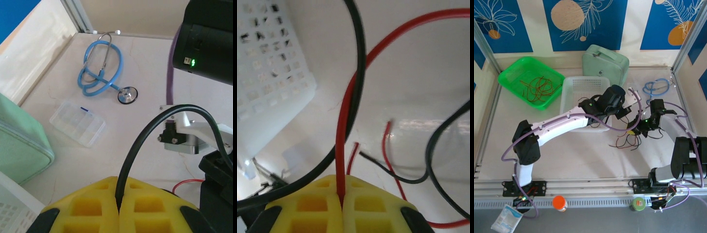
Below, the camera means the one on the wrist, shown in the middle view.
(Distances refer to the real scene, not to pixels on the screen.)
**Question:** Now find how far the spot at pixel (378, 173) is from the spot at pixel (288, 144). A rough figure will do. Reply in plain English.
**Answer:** The spot at pixel (288, 144) and the spot at pixel (378, 173) are 23 centimetres apart.

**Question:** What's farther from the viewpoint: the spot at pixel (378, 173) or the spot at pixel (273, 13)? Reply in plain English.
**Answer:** Measured from the camera, the farther of the spot at pixel (378, 173) and the spot at pixel (273, 13) is the spot at pixel (378, 173).

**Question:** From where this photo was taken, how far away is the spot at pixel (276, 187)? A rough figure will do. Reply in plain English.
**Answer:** The depth of the spot at pixel (276, 187) is 57 centimetres.

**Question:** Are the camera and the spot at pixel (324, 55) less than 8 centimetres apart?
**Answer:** no

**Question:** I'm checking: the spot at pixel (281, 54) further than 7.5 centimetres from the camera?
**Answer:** yes

